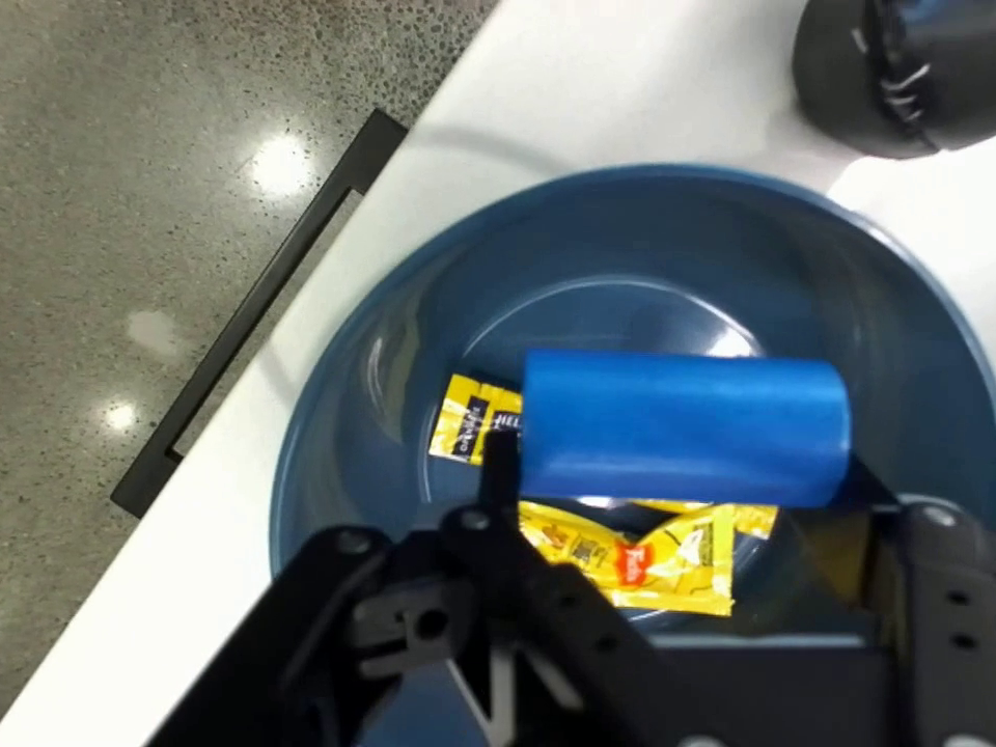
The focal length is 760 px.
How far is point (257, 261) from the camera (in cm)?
107.1
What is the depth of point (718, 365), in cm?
15.7
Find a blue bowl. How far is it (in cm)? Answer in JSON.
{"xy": [638, 257], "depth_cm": 21.0}
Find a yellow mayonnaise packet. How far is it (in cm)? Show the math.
Pixel: (481, 408)
Edge pixels: (467, 460), (489, 385)
Size in the image = sqrt((489 - 467)**2 + (460 - 385)**2) = 78 px
Real size ~ 2.4 cm
Depth = focal length * real size / size in the image = 760 * 2.4 / 78 = 23.4 cm
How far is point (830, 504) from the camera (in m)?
0.145
